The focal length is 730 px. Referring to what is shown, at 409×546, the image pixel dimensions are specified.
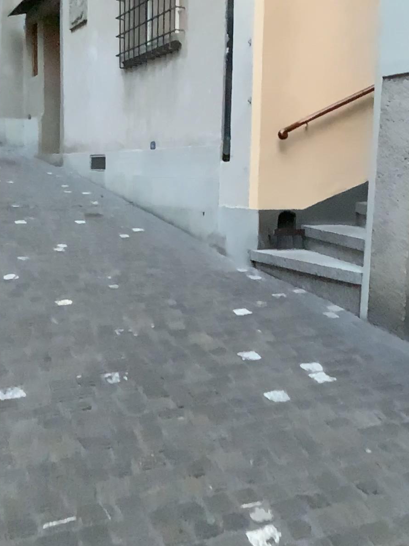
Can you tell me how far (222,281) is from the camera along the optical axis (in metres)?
4.76

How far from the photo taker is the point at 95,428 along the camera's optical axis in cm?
278

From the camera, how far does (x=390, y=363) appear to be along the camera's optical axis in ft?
11.6

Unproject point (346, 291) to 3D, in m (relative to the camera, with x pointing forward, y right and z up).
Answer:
(4.59, 0.90, -0.12)

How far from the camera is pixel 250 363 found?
3.47 m

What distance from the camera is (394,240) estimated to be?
3.87m

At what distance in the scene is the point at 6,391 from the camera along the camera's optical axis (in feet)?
10.1

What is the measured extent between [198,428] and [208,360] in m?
0.70

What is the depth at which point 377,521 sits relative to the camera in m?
2.24

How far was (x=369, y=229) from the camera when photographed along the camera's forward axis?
412 centimetres

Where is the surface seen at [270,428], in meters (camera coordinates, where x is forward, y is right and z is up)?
(2.84, 0.26, -0.61)

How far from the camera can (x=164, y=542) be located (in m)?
2.11

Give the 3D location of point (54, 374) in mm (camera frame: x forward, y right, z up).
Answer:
(3258, -661, -446)
